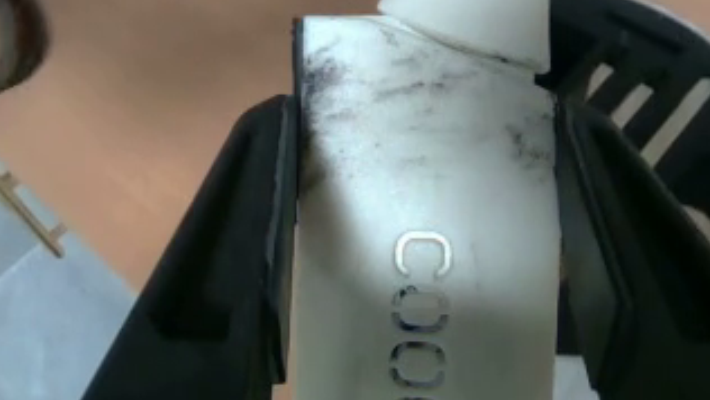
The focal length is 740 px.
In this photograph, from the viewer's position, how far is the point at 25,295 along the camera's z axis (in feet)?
4.632

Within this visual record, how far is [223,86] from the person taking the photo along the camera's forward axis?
0.535m

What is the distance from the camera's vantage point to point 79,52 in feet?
1.879

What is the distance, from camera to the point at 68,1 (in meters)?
0.611

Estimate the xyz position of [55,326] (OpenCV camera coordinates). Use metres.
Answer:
(-0.555, 0.233, 1.394)

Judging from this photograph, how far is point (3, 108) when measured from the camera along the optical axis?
1.776 feet

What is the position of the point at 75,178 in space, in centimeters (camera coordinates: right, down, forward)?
(-18.8, -1.5, 50.0)

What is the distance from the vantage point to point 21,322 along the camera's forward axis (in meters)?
1.390

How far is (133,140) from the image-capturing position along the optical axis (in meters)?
0.515

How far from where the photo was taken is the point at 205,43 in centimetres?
56.2

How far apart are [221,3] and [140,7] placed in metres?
0.068

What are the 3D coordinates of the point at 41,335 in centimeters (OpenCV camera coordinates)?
(-57.7, 24.8, 138.9)

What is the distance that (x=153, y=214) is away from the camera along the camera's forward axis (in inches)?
18.72
